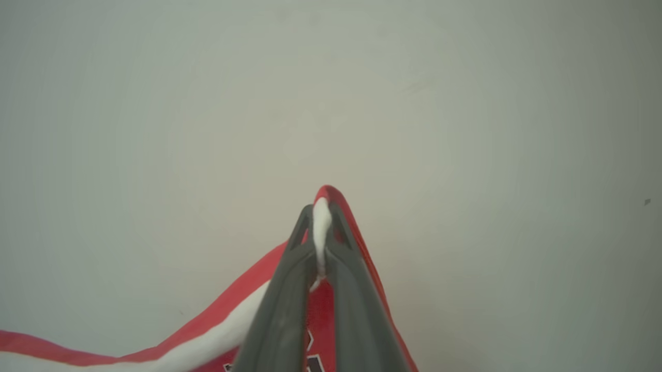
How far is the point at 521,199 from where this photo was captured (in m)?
0.245

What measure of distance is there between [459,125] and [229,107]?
0.911 feet

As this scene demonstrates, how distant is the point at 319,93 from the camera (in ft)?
0.996

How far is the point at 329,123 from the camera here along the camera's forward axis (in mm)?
307

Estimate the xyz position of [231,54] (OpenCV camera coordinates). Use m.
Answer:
(-0.128, -0.191, 0.311)

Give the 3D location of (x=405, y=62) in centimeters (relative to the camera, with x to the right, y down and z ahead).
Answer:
(8.1, -16.1, 27.9)

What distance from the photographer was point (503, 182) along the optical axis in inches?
9.67

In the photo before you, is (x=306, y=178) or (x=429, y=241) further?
(x=306, y=178)

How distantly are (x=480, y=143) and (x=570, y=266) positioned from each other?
0.156 meters

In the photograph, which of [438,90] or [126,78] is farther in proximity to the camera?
[126,78]

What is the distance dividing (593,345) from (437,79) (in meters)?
0.338

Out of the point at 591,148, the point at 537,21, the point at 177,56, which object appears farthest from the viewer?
the point at 177,56

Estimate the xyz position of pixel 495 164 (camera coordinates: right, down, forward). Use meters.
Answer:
(0.159, -0.041, 0.244)

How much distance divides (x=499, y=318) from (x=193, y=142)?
440 millimetres

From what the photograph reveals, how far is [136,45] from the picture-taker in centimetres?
32.4

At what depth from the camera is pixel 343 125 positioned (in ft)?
0.994

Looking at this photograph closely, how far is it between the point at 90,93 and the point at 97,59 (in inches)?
1.94

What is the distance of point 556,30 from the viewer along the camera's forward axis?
0.240 m

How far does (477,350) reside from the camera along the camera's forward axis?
0.298 metres

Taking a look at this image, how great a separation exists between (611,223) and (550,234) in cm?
5.4

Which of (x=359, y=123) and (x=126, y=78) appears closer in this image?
(x=359, y=123)

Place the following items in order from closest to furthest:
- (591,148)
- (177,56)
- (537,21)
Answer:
1. (591,148)
2. (537,21)
3. (177,56)

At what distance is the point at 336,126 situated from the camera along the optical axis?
305 millimetres
